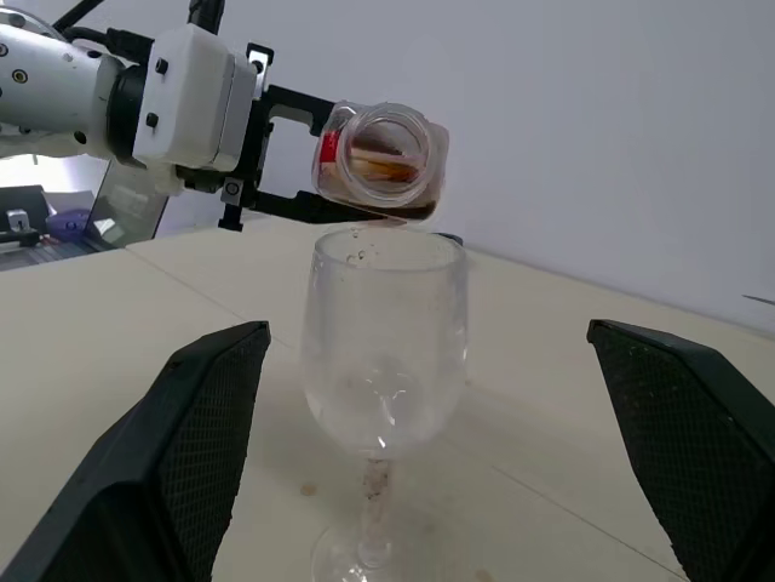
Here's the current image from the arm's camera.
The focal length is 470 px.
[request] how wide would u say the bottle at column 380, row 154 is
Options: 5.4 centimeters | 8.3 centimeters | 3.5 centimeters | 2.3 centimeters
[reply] 5.4 centimeters
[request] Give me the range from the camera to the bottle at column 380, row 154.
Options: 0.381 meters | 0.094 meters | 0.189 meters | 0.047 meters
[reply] 0.189 meters
